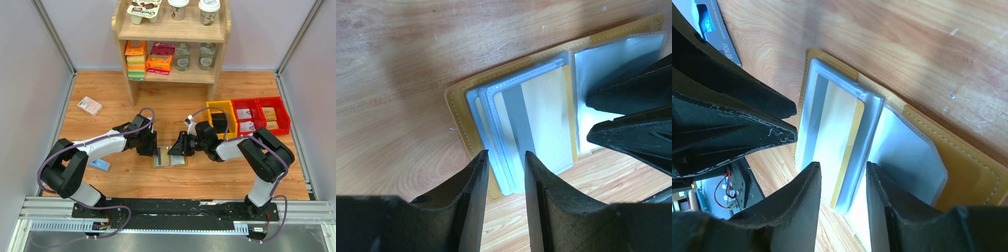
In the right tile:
how far to the yellow-edged card at (848, 145) from the fingertips
In inches, please.
0.7 inches
how far to the holder at (974, 171) from the fingertips
In inches, please.
3.0 inches
